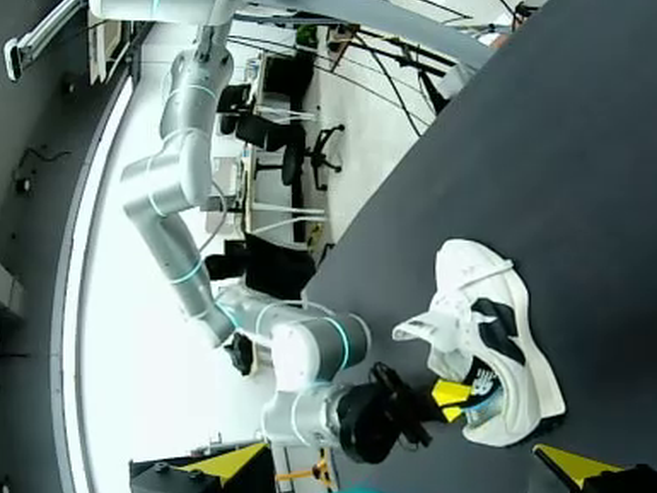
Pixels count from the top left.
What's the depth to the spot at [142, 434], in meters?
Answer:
2.719 meters
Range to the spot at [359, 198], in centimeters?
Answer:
281.1 centimeters
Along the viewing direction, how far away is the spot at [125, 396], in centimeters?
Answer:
282.5 centimeters
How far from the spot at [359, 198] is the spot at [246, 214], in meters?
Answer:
1.143 meters
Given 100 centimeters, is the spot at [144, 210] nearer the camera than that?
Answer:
yes
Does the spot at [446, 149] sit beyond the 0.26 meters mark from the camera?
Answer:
yes
